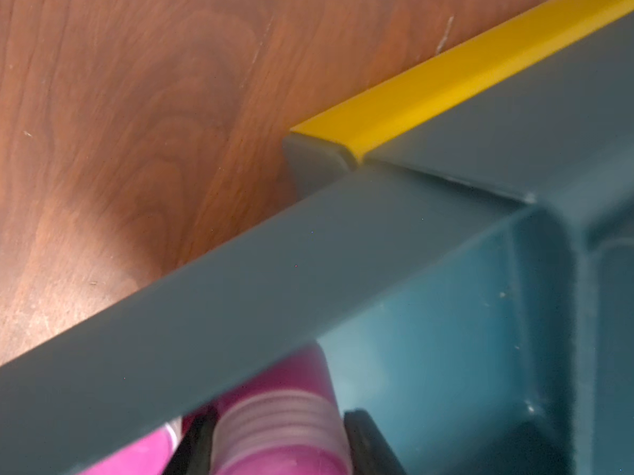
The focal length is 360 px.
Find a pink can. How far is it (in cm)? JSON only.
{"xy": [282, 451], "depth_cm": 7.1}
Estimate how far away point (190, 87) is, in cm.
17.3
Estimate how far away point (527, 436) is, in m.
0.194
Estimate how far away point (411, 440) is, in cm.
18.7
